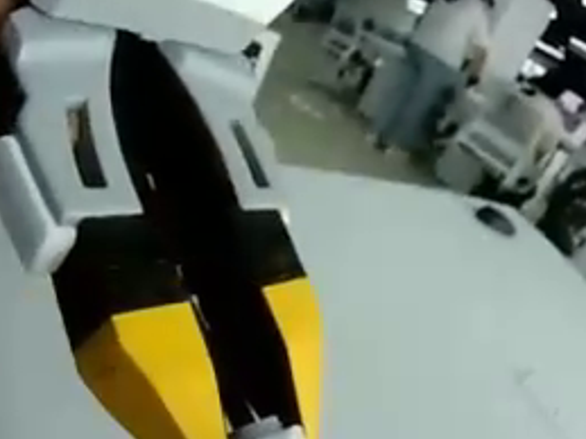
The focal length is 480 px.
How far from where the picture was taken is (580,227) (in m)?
2.208

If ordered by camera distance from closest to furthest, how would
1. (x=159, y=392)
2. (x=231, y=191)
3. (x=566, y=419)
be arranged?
(x=159, y=392), (x=231, y=191), (x=566, y=419)

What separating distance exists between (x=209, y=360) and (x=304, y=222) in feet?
1.689

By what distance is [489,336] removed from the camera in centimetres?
56.6

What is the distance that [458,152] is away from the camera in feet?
10.443

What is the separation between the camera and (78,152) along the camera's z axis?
106mm

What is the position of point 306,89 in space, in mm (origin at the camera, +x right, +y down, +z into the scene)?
(121, -1197, 4276)

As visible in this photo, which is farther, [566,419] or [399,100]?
[399,100]

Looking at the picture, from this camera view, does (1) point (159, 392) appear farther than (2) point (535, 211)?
No

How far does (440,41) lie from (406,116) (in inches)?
25.42

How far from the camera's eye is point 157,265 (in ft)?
0.331

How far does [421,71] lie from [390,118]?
1.486 ft

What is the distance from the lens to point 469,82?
336.8 cm

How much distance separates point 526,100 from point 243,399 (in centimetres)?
299.5

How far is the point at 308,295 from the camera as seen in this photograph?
13.3 cm

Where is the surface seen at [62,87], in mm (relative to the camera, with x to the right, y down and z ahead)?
(-55, -35, 105)

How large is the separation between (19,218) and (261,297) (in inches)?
2.51

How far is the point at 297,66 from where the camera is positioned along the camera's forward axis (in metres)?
4.835

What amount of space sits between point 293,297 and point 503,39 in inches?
196.15

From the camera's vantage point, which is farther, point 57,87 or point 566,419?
point 566,419

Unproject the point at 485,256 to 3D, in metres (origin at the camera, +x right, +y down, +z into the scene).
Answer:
(0.333, 0.055, 0.785)

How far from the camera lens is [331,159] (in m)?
3.077

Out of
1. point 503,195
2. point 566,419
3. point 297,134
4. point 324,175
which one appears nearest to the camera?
point 566,419
